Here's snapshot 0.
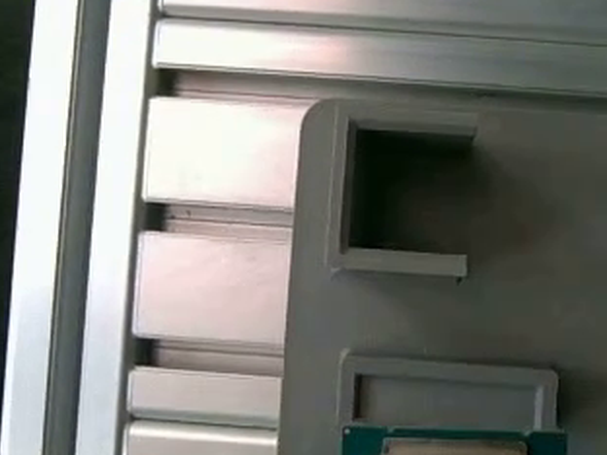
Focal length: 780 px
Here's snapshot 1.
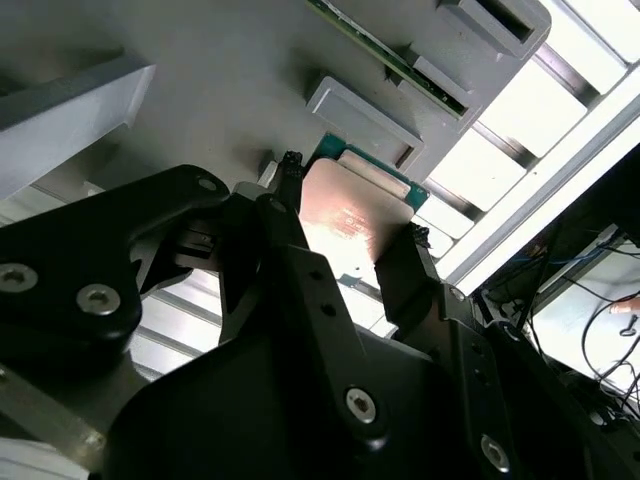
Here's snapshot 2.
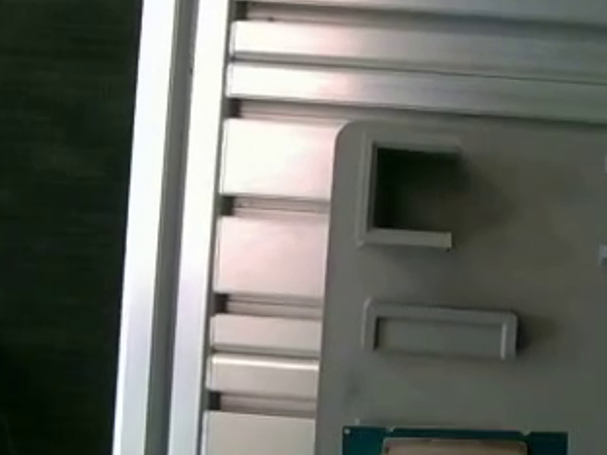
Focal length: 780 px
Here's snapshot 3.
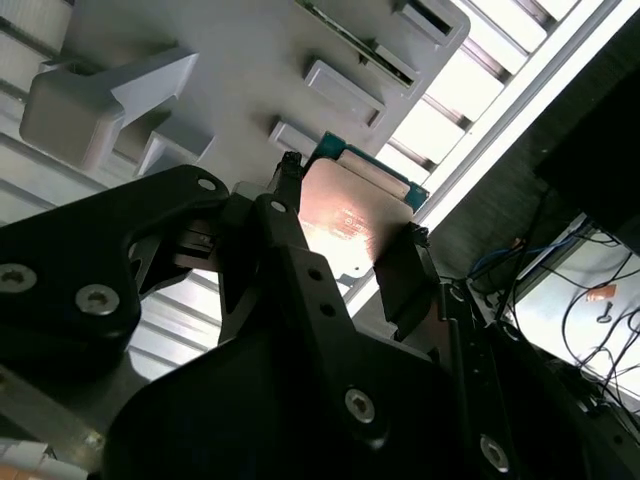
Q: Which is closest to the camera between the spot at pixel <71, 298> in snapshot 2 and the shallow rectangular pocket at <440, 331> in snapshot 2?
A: The shallow rectangular pocket at <440, 331> in snapshot 2
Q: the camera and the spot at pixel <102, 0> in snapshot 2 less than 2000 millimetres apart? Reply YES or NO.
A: YES
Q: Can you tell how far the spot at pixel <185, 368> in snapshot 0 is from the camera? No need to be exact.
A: 235 millimetres
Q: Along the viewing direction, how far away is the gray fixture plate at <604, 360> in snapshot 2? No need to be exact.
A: 292 millimetres
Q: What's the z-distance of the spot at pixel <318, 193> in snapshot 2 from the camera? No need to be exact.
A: 316 millimetres
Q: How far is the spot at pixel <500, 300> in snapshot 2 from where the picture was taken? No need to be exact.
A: 298 millimetres
